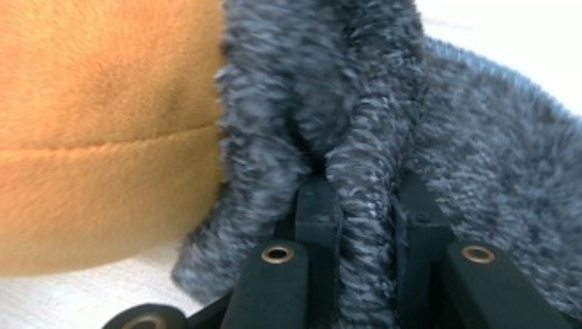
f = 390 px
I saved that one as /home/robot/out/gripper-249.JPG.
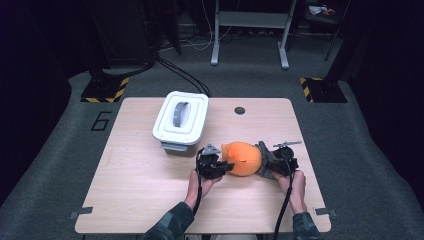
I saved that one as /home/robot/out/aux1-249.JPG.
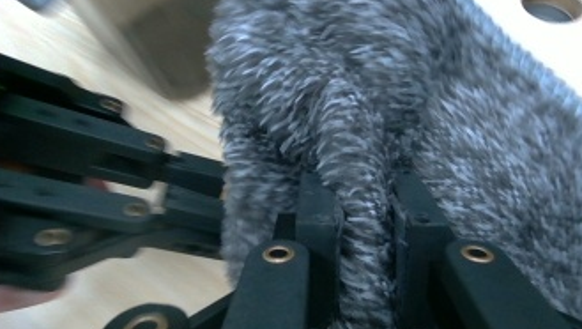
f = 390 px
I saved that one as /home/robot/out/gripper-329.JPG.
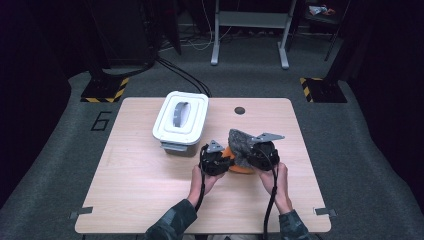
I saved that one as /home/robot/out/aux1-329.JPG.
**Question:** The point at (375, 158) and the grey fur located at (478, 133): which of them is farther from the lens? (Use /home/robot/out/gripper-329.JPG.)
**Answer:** The grey fur located at (478, 133)

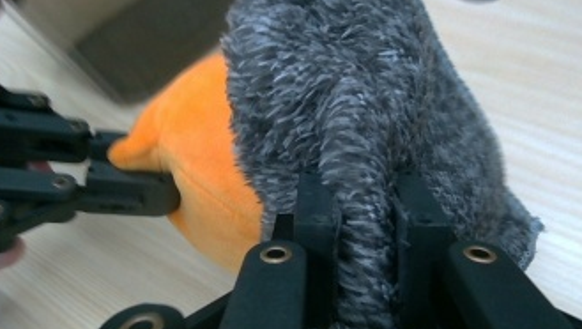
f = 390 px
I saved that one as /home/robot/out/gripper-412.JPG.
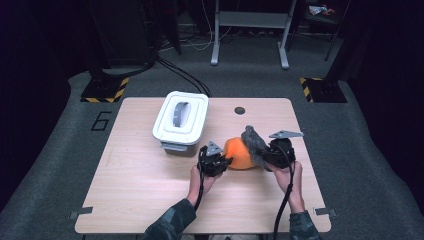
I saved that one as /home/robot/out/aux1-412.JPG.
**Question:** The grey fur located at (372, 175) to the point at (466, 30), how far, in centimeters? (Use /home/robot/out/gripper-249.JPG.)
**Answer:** About 10.1 cm

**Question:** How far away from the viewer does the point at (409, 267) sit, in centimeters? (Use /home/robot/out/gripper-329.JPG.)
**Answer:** About 7.5 cm

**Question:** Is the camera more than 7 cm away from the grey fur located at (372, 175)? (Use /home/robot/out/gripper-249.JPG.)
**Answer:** Yes

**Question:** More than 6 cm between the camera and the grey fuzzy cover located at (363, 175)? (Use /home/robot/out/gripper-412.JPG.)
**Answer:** Yes

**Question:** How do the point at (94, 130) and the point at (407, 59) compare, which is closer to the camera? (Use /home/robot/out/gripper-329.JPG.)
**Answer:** The point at (407, 59)

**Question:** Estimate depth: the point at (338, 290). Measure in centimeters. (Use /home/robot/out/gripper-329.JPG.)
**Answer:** About 7.9 cm

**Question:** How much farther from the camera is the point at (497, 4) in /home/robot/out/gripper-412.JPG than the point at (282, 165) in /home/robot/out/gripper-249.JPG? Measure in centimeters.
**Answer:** 22.1 cm

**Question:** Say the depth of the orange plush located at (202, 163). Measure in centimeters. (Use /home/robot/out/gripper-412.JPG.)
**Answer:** About 12.2 cm

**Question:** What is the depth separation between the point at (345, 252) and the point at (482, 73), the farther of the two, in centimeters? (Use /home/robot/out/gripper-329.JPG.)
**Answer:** About 4.3 cm

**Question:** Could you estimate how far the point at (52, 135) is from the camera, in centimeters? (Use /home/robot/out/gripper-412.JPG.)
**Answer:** About 18.0 cm

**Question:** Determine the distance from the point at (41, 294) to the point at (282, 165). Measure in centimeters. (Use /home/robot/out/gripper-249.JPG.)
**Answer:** About 12.0 cm

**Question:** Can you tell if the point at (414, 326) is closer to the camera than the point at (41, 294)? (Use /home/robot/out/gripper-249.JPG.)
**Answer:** Yes

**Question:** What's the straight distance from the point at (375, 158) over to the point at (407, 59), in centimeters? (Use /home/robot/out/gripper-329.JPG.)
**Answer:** About 3.0 cm

